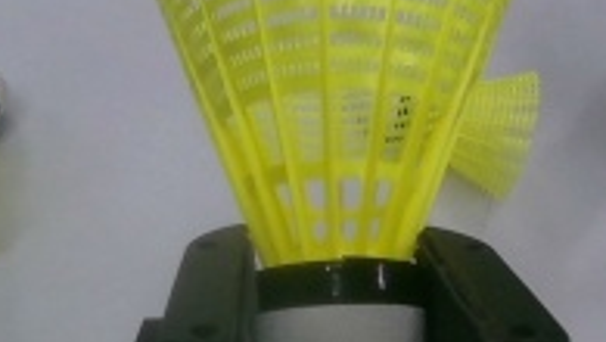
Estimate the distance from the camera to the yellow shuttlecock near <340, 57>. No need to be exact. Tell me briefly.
Around 0.08 m.

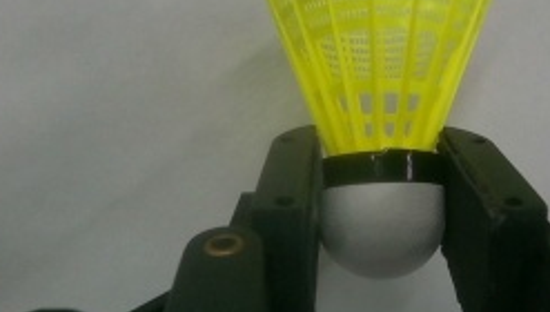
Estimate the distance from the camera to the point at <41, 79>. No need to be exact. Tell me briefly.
Around 0.13 m.

